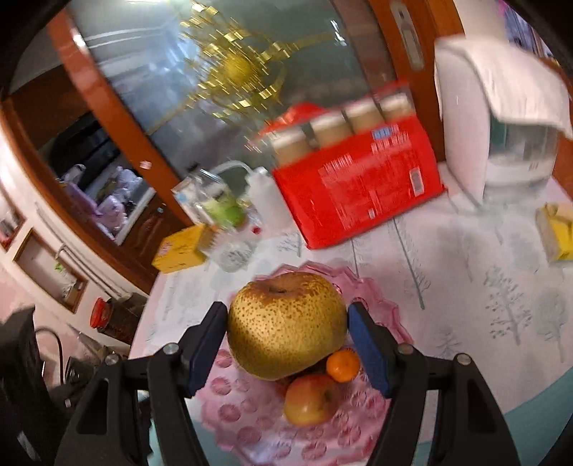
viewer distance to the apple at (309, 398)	0.18 m
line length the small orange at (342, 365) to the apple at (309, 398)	0.05 m
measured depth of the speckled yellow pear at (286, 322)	0.09 m
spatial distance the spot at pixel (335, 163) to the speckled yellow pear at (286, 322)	0.27 m
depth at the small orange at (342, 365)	0.22 m
